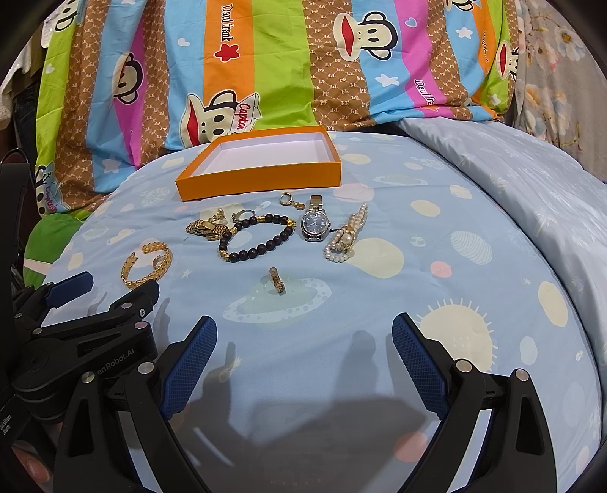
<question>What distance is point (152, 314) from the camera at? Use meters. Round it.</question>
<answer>Roughly 0.15 meters.</answer>
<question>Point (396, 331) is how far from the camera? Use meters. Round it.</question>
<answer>Estimated at 0.11 meters.</answer>
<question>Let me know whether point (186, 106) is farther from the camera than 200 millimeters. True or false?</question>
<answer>True</answer>
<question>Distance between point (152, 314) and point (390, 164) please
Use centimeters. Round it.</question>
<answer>Around 36 centimeters, point to point.</answer>
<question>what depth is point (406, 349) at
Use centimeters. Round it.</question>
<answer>Somewhere near 10 centimeters.</answer>
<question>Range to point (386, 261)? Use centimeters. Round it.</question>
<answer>The depth is 18 centimeters.</answer>
